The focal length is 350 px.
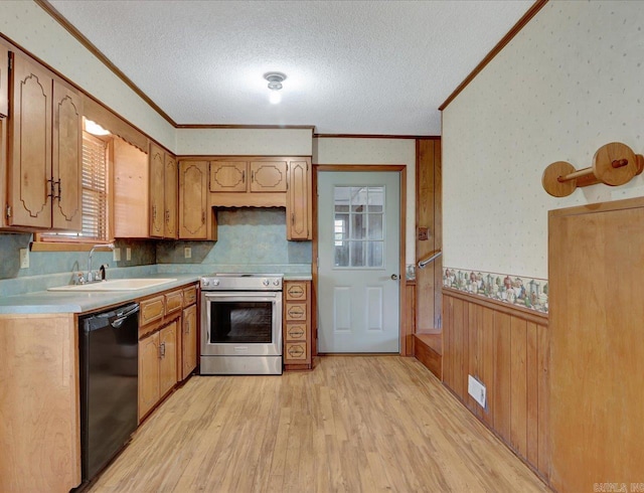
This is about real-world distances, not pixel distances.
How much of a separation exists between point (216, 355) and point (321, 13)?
9.27 feet

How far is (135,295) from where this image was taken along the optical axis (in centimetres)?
213

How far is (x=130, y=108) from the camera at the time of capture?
2.69 meters

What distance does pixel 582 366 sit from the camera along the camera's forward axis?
4.99 feet

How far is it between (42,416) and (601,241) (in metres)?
2.57

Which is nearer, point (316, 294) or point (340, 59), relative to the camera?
point (340, 59)

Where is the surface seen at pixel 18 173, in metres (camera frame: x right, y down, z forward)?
(-1.42, -0.34, 1.64)

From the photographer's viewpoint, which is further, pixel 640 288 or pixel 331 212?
pixel 331 212

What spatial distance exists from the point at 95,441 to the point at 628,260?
2490 mm

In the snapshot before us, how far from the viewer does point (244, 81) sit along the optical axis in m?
2.63

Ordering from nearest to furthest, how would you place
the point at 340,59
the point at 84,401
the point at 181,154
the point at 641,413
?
the point at 641,413
the point at 84,401
the point at 340,59
the point at 181,154

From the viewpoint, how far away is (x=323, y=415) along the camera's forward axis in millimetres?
2498

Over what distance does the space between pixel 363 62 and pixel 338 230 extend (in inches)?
72.9

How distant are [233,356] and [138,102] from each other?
232 centimetres

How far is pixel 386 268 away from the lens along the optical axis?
3.87 m

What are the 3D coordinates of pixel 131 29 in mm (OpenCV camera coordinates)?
(-1098, -1249, 2021)

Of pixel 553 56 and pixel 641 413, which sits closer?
pixel 641 413

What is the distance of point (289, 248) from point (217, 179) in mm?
1035

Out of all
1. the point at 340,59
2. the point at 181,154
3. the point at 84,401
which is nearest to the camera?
the point at 84,401

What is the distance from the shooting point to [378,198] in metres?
3.90

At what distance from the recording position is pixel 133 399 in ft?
6.93

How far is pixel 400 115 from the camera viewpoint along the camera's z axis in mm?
3283

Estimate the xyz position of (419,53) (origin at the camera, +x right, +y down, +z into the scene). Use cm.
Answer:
(62, -124, 225)
